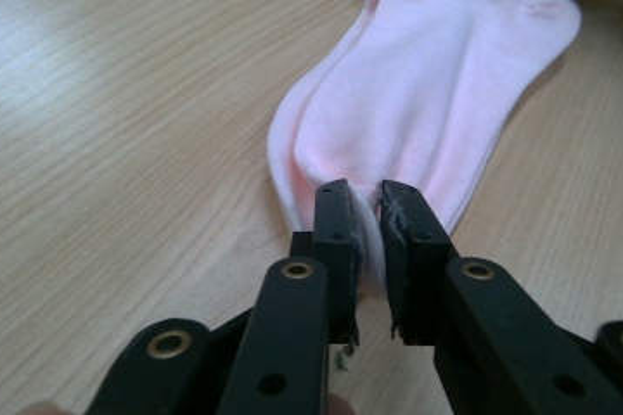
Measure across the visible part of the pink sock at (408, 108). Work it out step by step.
Actual span ≈ 7.5 cm
Edge pixels: (326, 57), (487, 158)
Span in pixels = √((487 − 326)² + (158 − 57)²) = 190 px
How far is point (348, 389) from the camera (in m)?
0.096
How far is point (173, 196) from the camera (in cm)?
11.6
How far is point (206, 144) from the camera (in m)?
0.128
